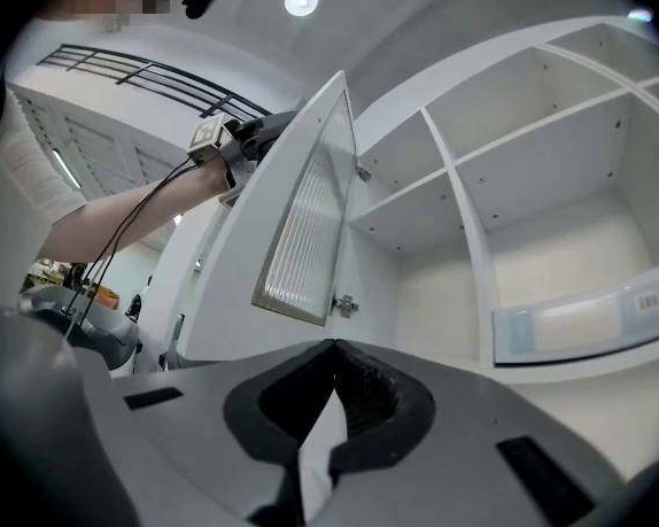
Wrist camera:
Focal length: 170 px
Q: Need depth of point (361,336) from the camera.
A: 387 millimetres
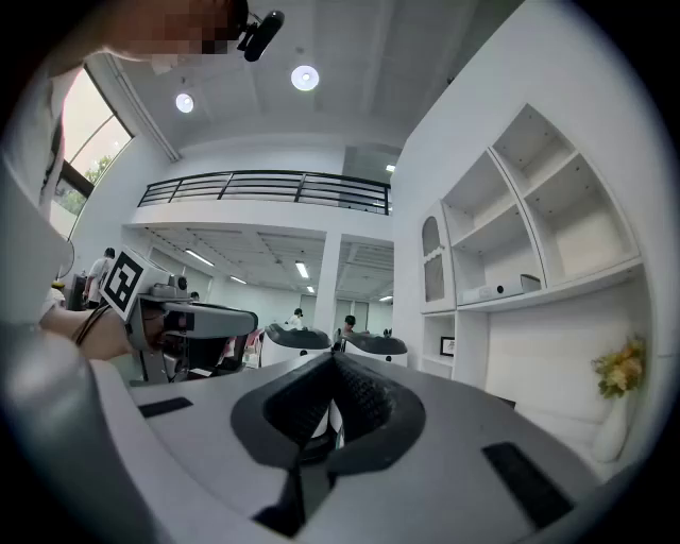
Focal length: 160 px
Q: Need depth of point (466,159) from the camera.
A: 816 millimetres
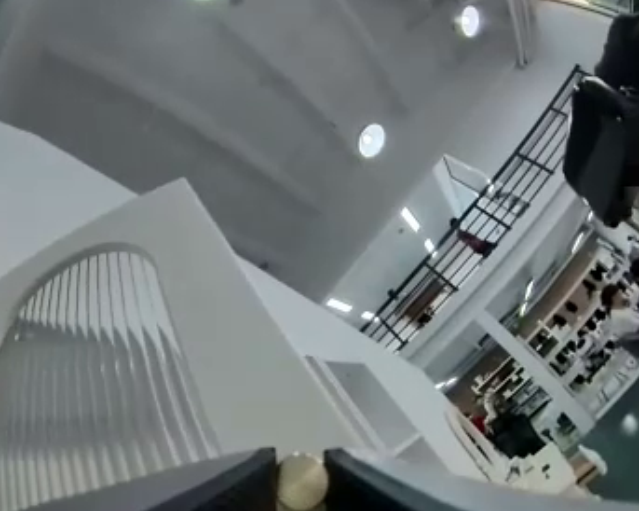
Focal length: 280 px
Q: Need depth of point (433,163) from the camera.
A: 5769 millimetres
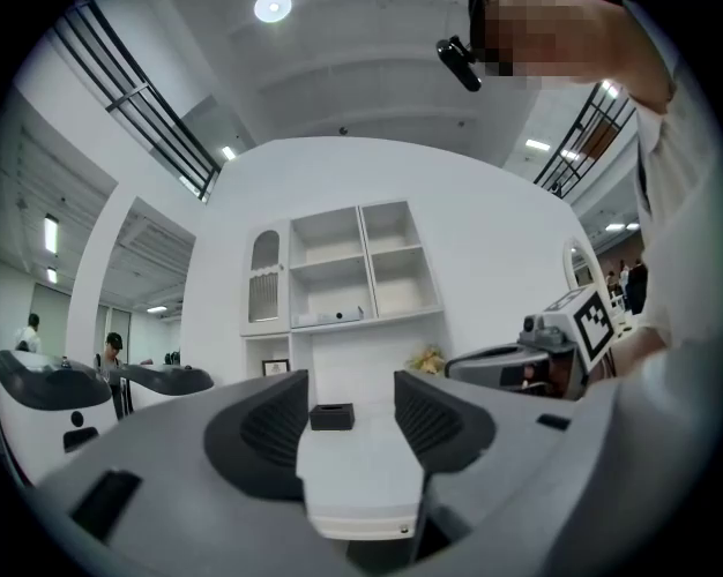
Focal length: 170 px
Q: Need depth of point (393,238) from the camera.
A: 1127 millimetres
